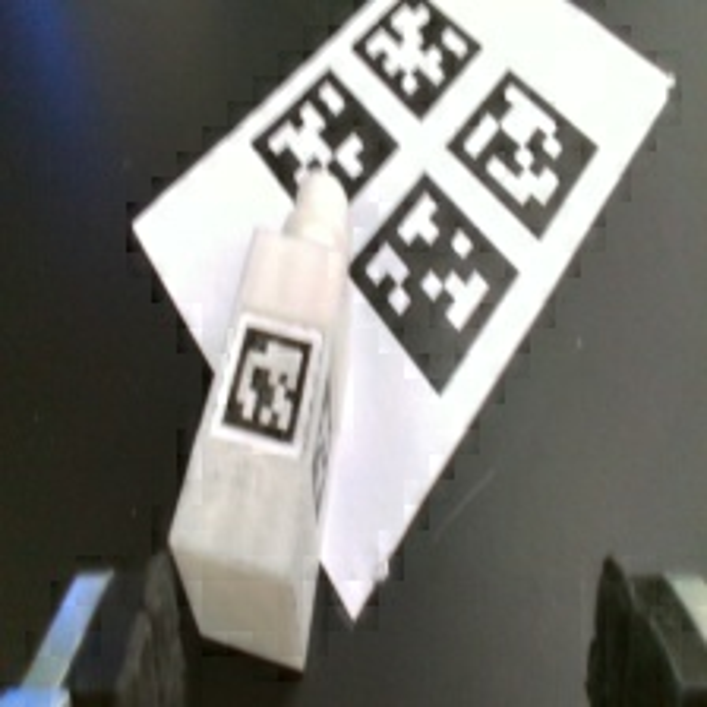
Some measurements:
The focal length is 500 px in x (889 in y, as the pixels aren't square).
* **the spot at pixel (241, 263) range from camera:** 19 centimeters
* **camera range to the spot at pixel (33, 481):** 16 centimeters
* **distance camera to the spot at pixel (339, 336):** 15 centimeters
* **camera depth of the spot at pixel (613, 405):** 17 centimeters
* **more remote of the spot at pixel (269, 190) and the spot at pixel (677, 437):** the spot at pixel (269, 190)
* **distance camera to the spot at pixel (462, 301):** 18 centimeters
* **distance between the spot at pixel (462, 301) and the spot at pixel (677, 437):** 7 centimeters
